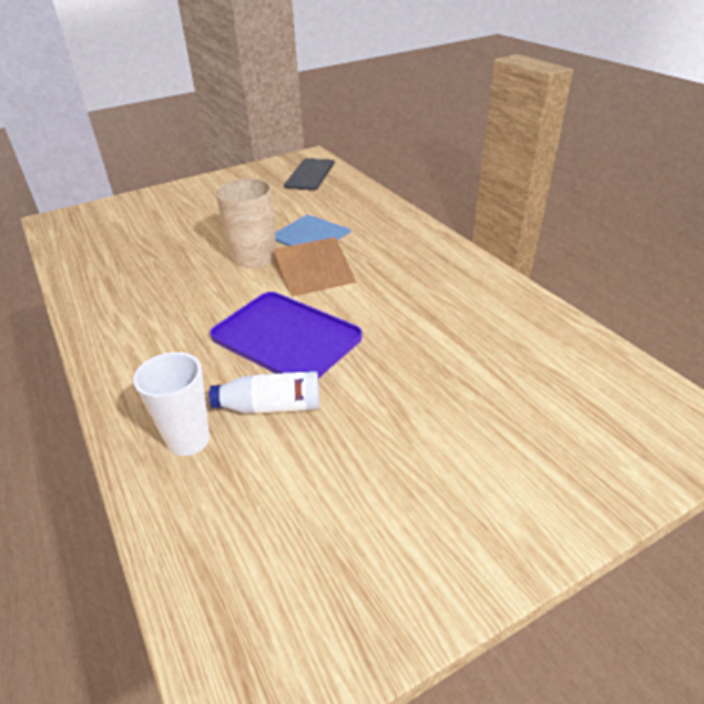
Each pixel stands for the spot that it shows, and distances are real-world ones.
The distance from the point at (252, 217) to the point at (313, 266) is 126 mm.
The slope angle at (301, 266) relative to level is 16 degrees.
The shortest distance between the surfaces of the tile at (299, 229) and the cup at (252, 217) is 24 mm.
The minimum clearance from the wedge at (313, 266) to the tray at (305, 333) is 14 mm.
